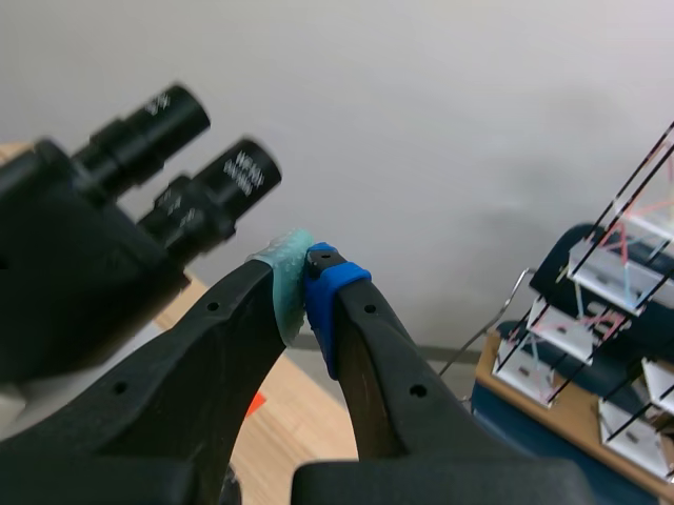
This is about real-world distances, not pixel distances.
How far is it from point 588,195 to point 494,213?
267mm

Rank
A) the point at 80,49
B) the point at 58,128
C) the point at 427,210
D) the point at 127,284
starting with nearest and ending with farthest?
the point at 127,284 → the point at 80,49 → the point at 58,128 → the point at 427,210

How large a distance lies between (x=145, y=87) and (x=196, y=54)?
0.150 metres

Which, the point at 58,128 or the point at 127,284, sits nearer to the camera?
the point at 127,284

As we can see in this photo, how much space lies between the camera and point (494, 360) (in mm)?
1093

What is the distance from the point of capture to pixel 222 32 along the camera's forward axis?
902 millimetres

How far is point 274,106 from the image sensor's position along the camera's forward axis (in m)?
1.014

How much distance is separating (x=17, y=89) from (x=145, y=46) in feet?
1.078

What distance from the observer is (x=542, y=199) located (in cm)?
119.9

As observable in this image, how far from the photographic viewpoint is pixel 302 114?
1.030 metres

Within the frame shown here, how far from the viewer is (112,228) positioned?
15.7cm

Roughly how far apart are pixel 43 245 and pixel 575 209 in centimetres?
133.7

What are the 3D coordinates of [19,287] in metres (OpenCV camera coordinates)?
(-0.114, 0.013, 0.143)

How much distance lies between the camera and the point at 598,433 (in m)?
0.989

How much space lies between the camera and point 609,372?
1106 mm

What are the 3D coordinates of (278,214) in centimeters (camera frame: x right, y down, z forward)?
(-19.3, -10.7, 122.0)

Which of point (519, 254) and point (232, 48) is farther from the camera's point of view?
point (519, 254)

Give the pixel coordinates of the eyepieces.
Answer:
(237, 175)
